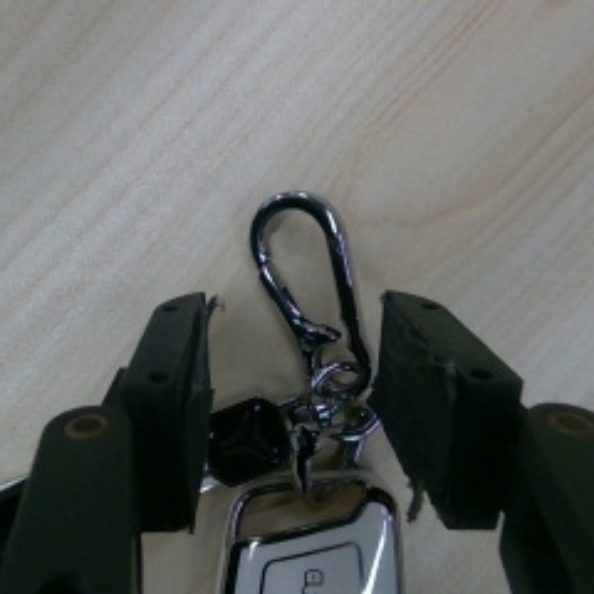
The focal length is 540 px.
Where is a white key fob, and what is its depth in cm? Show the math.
Position in the image: (315, 548)
Opposite edges: (228, 533), (397, 533)
Size in the image = 397 − 228 = 169 px
Physical size ≈ 3.5 cm
Depth = focal length × physical size / size in the image = 540 × 3.5 / 169 = 11.2 cm
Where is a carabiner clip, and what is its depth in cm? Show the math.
Position in the image: (315, 335)
Opposite edges: (288, 195), (329, 394)
Size in the image = √((329 − 288)² + (394 − 195)²) = 203 px
Physical size ≈ 4.4 cm
Depth = focal length × physical size / size in the image = 540 × 4.4 / 203 = 11.7 cm
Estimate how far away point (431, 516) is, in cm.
12.5
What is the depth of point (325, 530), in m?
0.109
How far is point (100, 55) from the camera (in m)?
0.121
